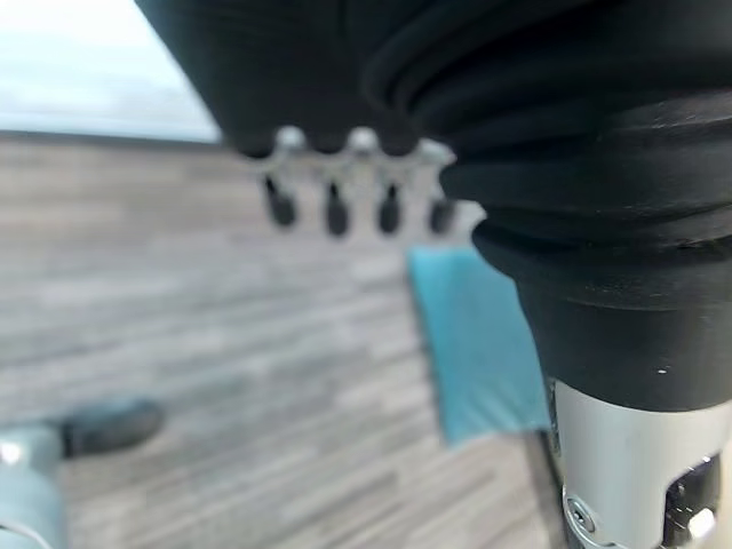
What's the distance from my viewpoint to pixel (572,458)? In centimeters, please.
About 9.9 centimeters

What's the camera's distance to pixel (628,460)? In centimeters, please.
About 8.8 centimeters

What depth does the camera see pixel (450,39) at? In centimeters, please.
About 6.4 centimeters

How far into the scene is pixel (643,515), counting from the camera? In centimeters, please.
About 9.4 centimeters

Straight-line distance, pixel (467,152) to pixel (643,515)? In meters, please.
About 0.104 meters

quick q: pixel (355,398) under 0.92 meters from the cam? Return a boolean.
True

